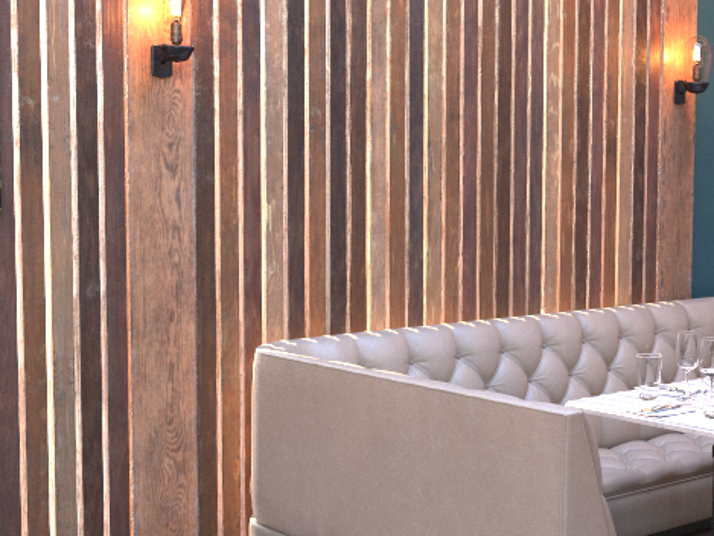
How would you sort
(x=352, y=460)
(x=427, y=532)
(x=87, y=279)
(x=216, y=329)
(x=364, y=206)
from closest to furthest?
(x=427, y=532) → (x=352, y=460) → (x=87, y=279) → (x=216, y=329) → (x=364, y=206)

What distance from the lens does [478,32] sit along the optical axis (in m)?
5.58

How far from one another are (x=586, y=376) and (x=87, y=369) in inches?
85.2

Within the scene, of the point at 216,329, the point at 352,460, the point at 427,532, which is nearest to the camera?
the point at 427,532

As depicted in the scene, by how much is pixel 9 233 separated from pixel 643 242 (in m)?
3.06

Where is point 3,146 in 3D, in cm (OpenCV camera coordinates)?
(-111, -38, 438)

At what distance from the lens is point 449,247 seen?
553cm

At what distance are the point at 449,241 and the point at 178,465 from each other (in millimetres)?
1465

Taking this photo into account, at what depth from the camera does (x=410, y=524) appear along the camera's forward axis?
404 cm

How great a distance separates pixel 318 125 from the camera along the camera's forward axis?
5103 mm

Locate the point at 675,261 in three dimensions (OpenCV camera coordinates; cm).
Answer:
(153, -3, 639)

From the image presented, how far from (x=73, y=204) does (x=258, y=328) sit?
833 millimetres

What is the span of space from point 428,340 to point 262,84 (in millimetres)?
1164

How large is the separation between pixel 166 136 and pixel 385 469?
143 cm

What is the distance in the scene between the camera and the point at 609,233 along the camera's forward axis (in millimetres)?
6108

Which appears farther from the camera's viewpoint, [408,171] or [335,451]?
[408,171]

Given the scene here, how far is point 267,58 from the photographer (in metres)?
4.95

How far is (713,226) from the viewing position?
6.63 meters

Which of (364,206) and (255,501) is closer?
(255,501)

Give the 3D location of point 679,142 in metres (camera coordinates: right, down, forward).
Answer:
(1.55, -0.60, 6.35)

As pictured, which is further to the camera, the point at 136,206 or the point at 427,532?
the point at 136,206

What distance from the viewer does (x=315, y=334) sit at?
5156 millimetres

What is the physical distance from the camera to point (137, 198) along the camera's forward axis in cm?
467
